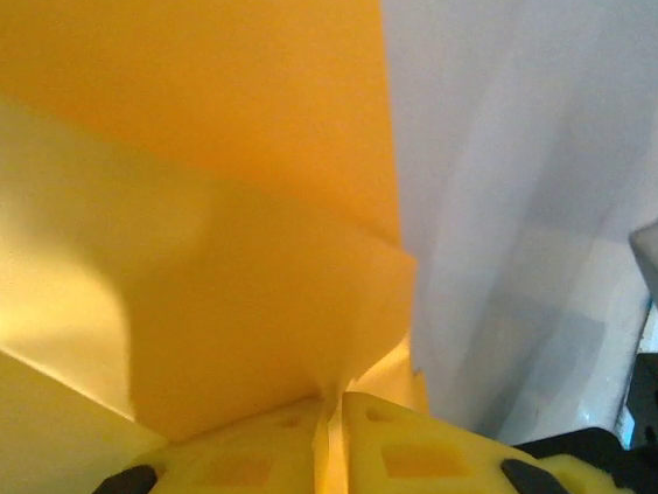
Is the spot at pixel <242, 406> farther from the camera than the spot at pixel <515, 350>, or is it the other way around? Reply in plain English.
The spot at pixel <515, 350> lies farther out.

